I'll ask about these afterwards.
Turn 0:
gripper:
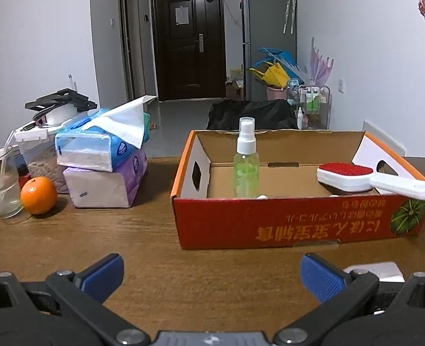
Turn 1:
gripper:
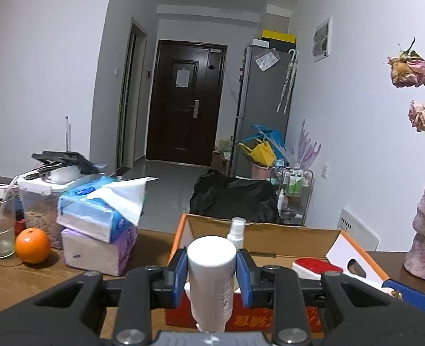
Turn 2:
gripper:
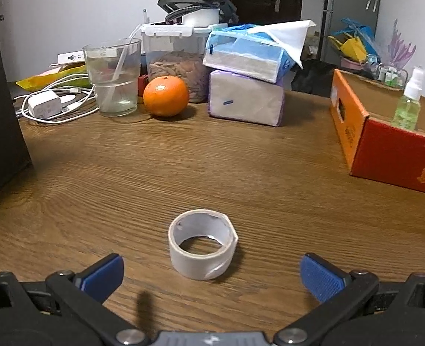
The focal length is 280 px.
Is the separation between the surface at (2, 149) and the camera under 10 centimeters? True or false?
false
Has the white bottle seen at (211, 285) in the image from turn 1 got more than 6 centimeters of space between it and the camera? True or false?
true
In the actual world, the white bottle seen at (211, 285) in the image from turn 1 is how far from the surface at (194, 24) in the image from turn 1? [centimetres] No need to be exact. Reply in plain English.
490 centimeters or so.
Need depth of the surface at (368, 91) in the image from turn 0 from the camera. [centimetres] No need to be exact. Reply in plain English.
130 centimeters, roughly.
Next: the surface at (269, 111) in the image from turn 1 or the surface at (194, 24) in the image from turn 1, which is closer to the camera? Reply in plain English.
The surface at (269, 111) in the image from turn 1, by the look of it.
